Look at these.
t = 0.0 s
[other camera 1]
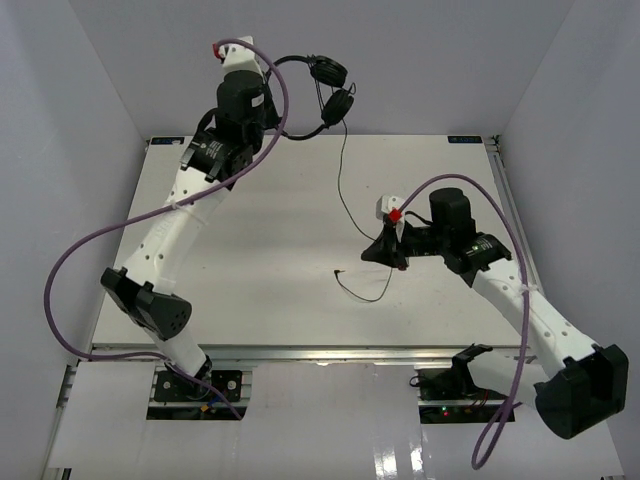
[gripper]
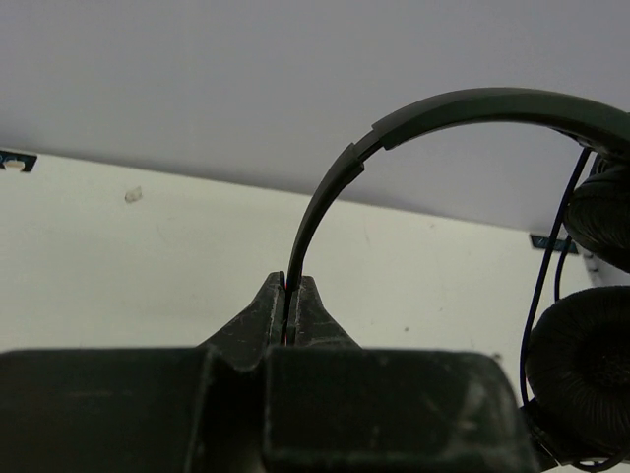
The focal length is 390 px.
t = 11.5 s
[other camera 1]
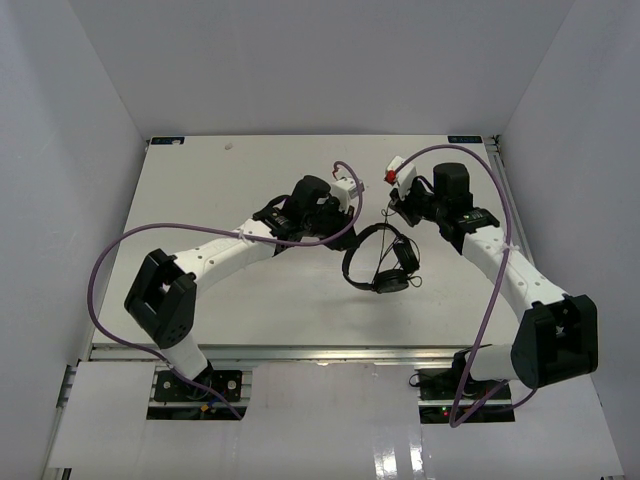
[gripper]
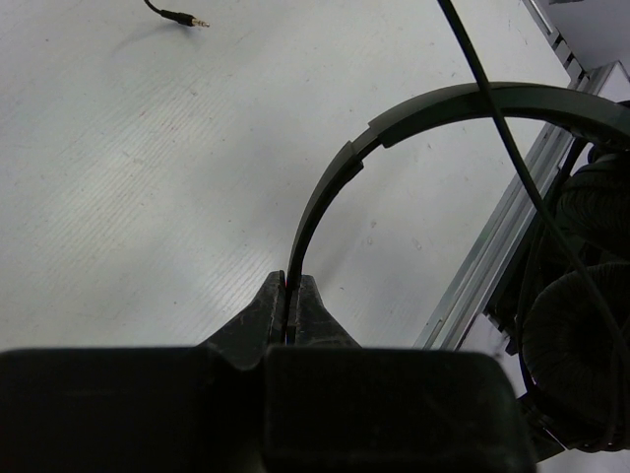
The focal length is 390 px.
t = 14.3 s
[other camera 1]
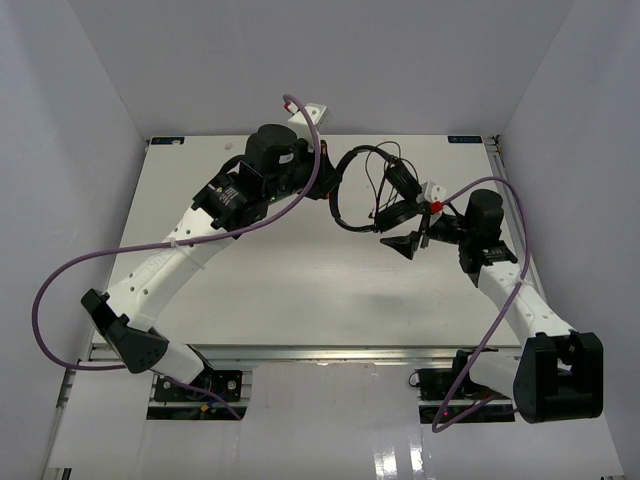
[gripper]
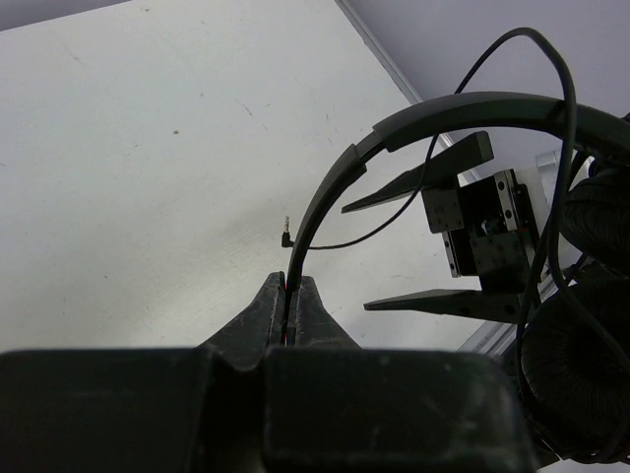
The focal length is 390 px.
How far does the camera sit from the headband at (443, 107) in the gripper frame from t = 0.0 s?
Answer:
It's 102 millimetres away.
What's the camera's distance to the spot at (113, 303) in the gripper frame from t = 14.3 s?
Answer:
Estimated at 445 millimetres.
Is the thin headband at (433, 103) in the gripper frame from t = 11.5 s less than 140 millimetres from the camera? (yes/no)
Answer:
yes
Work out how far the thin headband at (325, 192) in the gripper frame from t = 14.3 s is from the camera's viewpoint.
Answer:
116 millimetres from the camera.
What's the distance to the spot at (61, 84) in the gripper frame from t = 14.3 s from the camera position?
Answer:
Approximately 496 millimetres.
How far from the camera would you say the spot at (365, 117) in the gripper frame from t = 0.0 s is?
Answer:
I'd estimate 516 millimetres.
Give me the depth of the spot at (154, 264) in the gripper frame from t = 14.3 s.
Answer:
It's 472 millimetres away.
